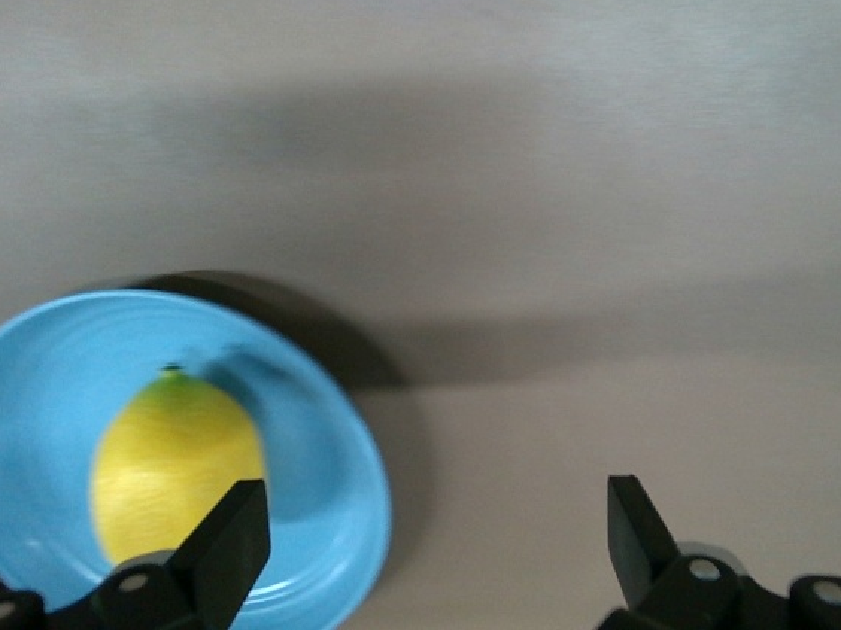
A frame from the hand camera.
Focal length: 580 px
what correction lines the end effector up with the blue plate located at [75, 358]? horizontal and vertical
Left by 0.168 m, up by 0.012 m
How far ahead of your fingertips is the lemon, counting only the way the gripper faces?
Roughly 0.053 m
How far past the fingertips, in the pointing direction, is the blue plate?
Roughly 0.095 m
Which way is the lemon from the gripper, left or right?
Left
